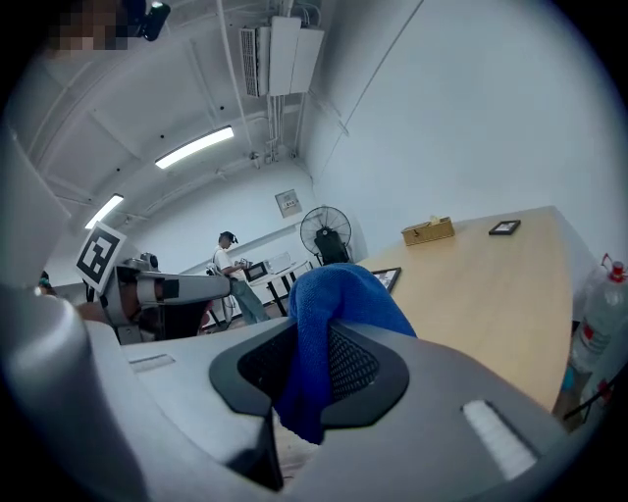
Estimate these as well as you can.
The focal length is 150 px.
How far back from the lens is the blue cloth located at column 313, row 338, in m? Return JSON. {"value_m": 0.10}
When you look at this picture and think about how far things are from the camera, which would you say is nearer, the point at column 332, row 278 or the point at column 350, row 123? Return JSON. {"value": "point at column 332, row 278"}
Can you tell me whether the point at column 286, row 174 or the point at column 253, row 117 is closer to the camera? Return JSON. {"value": "point at column 253, row 117"}
